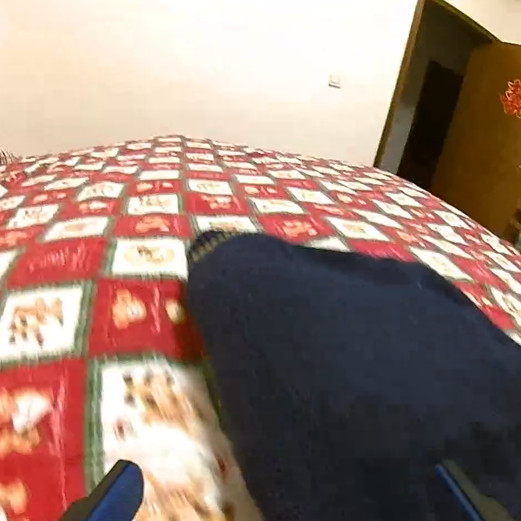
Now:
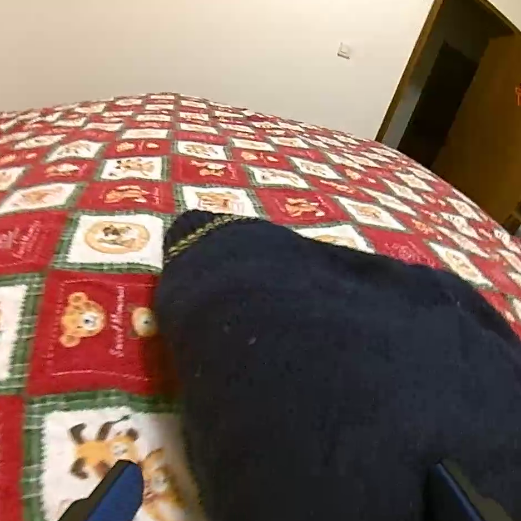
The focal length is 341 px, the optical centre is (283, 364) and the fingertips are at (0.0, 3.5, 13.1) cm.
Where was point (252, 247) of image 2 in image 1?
[256, 254]
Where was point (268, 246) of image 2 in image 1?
[269, 253]
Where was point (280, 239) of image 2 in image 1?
[279, 247]
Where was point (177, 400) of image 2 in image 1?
[203, 364]
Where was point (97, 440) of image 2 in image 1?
[144, 385]
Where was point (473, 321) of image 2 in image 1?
[445, 306]
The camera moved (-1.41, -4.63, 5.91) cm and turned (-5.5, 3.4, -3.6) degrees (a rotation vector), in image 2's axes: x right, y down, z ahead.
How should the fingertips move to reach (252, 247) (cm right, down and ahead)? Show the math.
In image 1: (256, 254)
Lens distortion: too large to triangulate
Depth by eye ~ 15.9 cm
Right of the camera ~ -1.5 cm
Down from the camera ~ -5.8 cm
Offset = (right, down, depth) - fingertips = (-1.5, -5.8, 15.9) - (0.0, 3.5, 13.1) = (-1.5, -9.3, 2.8) cm
Between the fingers? no
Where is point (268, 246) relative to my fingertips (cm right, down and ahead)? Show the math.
In image 1: (269, 253)
Lens distortion: too large to triangulate
Depth by eye ~ 16.2 cm
Right of the camera ~ -0.8 cm
Down from the camera ~ -5.9 cm
Offset = (right, down, depth) - fingertips = (-0.8, -5.9, 16.2) - (0.0, 3.5, 13.1) = (-0.8, -9.4, 3.1) cm
Between the fingers? no
